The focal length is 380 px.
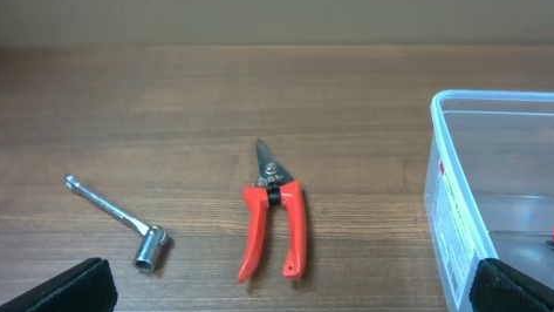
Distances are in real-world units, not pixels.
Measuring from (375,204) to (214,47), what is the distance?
406 mm

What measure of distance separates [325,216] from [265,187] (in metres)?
0.06

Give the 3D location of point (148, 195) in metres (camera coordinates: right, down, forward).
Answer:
(-0.118, 0.036, 0.358)

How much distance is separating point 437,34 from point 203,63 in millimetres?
369

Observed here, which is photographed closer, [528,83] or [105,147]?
[105,147]

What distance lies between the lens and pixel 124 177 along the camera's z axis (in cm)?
38.0

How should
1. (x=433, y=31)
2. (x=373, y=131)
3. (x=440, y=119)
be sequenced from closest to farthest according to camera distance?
(x=440, y=119) < (x=373, y=131) < (x=433, y=31)

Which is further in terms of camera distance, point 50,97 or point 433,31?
point 433,31

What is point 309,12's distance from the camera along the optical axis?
1.915 ft

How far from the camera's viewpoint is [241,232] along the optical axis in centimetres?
31.7

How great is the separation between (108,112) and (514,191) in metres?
0.46

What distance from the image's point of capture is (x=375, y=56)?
0.56 metres

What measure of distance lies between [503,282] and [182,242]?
268mm

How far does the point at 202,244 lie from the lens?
0.31 metres

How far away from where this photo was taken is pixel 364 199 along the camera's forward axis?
1.103 ft

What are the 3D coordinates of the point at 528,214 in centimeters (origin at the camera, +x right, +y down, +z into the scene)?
(21.2, 4.9, 30.9)

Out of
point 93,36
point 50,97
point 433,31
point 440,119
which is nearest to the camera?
point 440,119

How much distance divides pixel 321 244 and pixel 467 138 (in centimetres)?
14.3

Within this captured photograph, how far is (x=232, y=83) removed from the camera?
1.700 feet

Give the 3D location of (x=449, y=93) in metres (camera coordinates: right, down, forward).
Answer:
(0.127, -0.046, 0.273)

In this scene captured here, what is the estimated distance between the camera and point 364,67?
0.54m

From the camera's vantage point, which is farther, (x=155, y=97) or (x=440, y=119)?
(x=155, y=97)

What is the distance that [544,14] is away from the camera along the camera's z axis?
1.790ft
